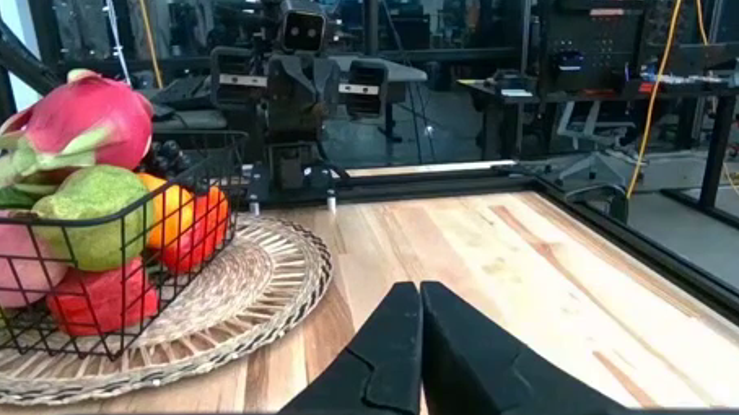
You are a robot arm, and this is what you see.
(1) State how much farther from the camera point x=446, y=38 is than point x=174, y=383. Answer in inches.
Solution: around 130.1 inches
(2) nearer the camera? point x=526, y=210 or point x=17, y=166
Solution: point x=17, y=166
(3) What depth would a depth sensor at the camera report for point x=562, y=218 in inches?
Solution: around 26.7 inches
(4) Looking at this photo, what's the depth of point x=684, y=264 in inches?
Solution: around 20.6 inches
(5) Find the depth of point x=33, y=178. Answer in inches.
Solution: around 15.8 inches
